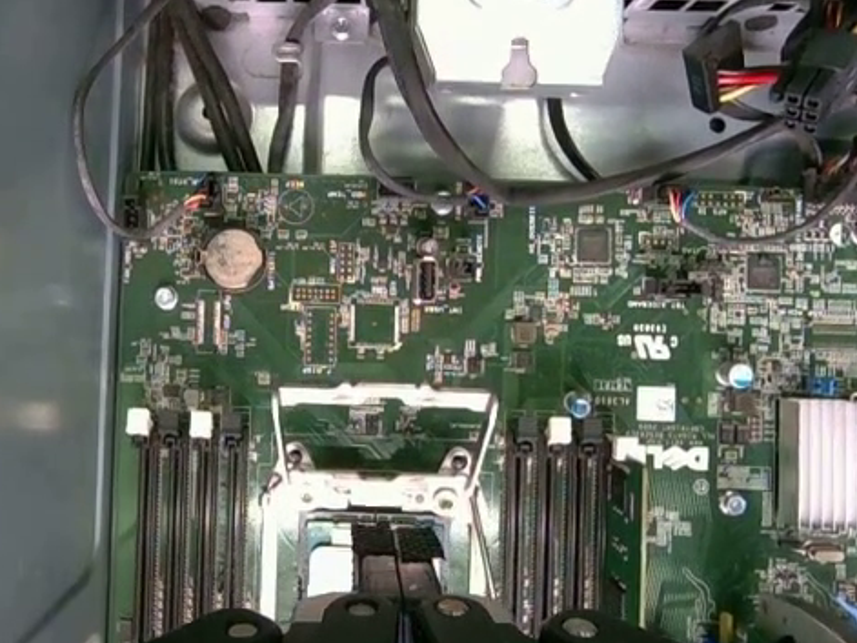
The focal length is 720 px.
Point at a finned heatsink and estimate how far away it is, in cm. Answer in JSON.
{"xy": [848, 459], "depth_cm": 22.8}
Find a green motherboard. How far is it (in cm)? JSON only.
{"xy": [601, 385], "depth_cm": 24.4}
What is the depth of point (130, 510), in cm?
24.5
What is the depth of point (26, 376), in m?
0.19
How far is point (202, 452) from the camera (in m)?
0.24
